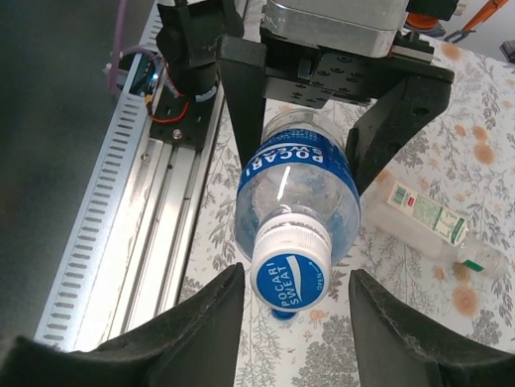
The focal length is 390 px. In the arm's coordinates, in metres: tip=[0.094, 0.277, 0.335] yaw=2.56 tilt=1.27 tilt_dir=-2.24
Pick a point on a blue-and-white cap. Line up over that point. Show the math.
Blue-and-white cap: at (289, 271)
Going straight down, the gripper lands at: (296, 276)
Gap right in the image: about -0.005 m
Gap up in the image: about -0.001 m
Image right, in the arm's axes = (cos(yaw), sin(yaw)) = (cos(2.56), sin(2.56)) = (-0.836, 0.549)
Image up, in the arm's axes = (-sin(yaw), cos(yaw)) = (-0.549, -0.836)
Move = gap right * image right + gap up * image up = -0.005 * (-0.836, 0.549) + (-0.001) * (-0.549, -0.836) = (0.005, -0.002) m
Target = tip + move = (0.094, 0.277) + (0.005, -0.002) = (0.099, 0.275) m
Length of the move = sqrt(0.005^2 + (-0.002)^2) = 0.005 m
Lined up already (within 0.02 m)? 0.005 < 0.02, so yes
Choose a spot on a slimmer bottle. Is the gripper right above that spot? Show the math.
Slimmer bottle: at (427, 221)
Going straight down, the gripper lands at: (296, 276)
Gap right in the image: about 0.243 m
Gap up in the image: about 0.158 m
Image right, in the arm's axes = (cos(yaw), sin(yaw)) = (cos(2.56), sin(2.56)) = (-0.836, 0.549)
Image up, in the arm's axes = (-sin(yaw), cos(yaw)) = (-0.549, -0.836)
Move = gap right * image right + gap up * image up = 0.243 * (-0.836, 0.549) + 0.158 * (-0.549, -0.836) = (-0.290, 0.001) m
Target = tip + move = (0.094, 0.277) + (-0.290, 0.001) = (-0.196, 0.278) m
Length of the move = sqrt((-0.290)^2 + 0.001^2) = 0.290 m
Lined up (within 0.02 m)? 0.290 >= 0.02, so no
